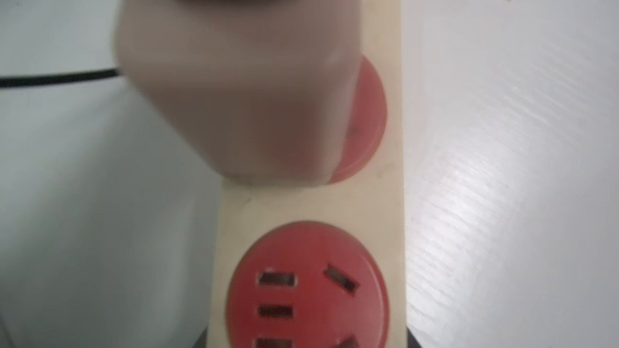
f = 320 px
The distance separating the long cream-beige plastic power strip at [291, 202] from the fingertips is 44 mm.
